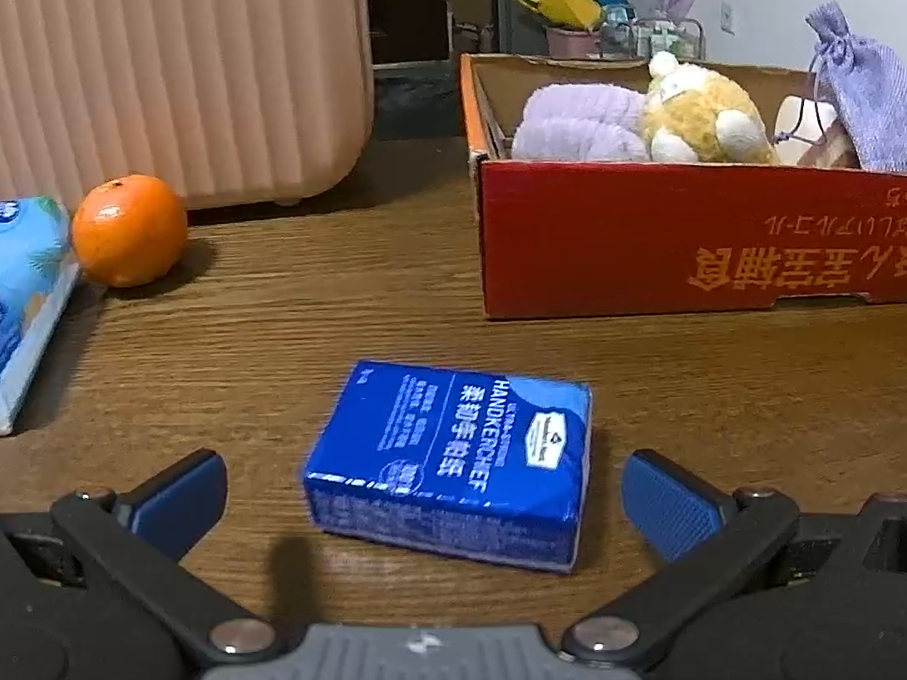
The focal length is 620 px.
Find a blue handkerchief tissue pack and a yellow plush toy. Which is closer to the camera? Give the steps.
Blue handkerchief tissue pack: pixel (450, 464), depth ≈ 15.7 cm
Yellow plush toy: pixel (699, 113), depth ≈ 22.3 cm
Compare the depths: 15.7 < 22.3
Closer to the camera: blue handkerchief tissue pack
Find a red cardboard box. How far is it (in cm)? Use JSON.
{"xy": [720, 238], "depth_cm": 22.9}
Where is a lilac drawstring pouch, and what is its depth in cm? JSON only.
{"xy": [879, 97], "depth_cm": 23.1}
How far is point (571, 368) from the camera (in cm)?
22.7
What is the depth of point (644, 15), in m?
2.167
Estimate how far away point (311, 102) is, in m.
0.322
